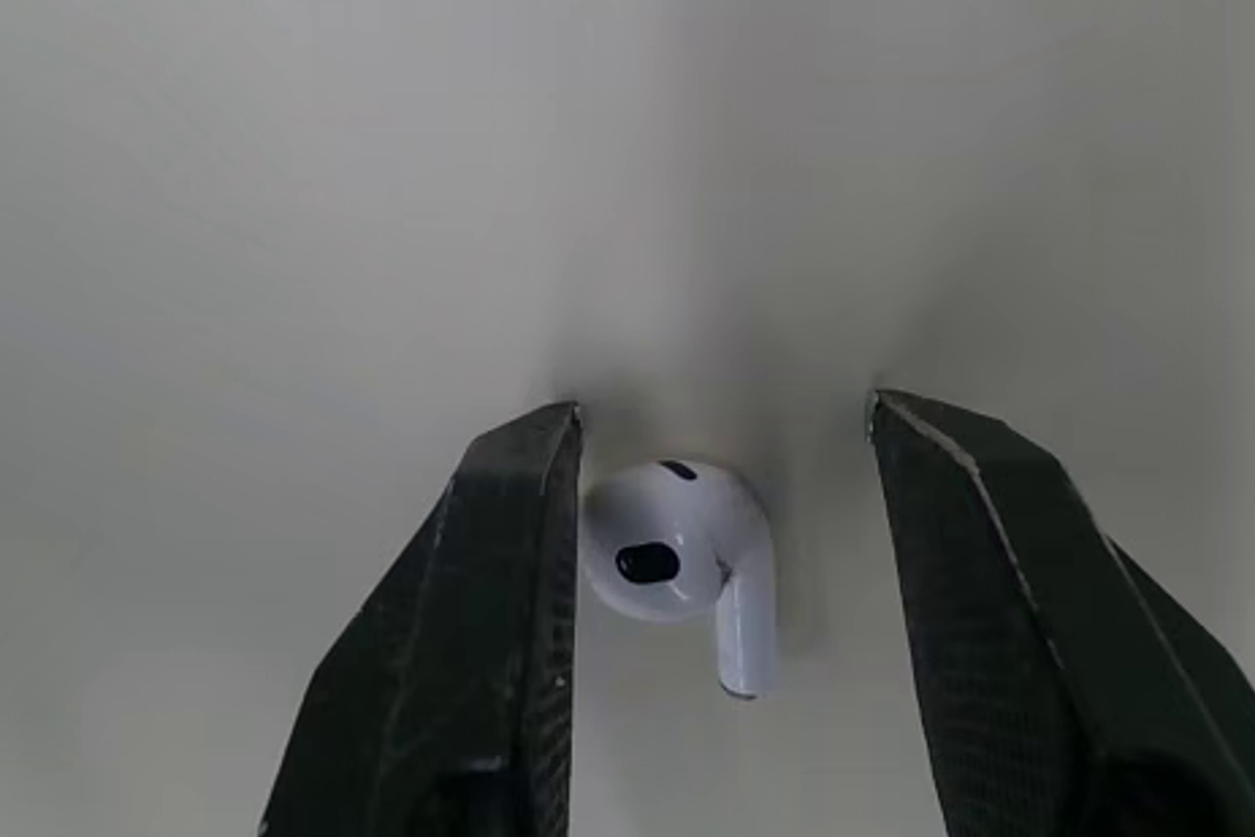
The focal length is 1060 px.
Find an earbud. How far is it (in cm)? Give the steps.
Location: (673, 532)
Edge pixels: (593, 583), (774, 577)
Apparent size = sqrt((774 - 593)^2 + (583 - 577)^2) = 181 px
True size ≈ 1.8 cm
Depth = focal length * true size / apparent size = 1060 * 1.8 / 181 = 10.5 cm
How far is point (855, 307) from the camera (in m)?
0.10
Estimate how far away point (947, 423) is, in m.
0.08
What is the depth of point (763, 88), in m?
0.09
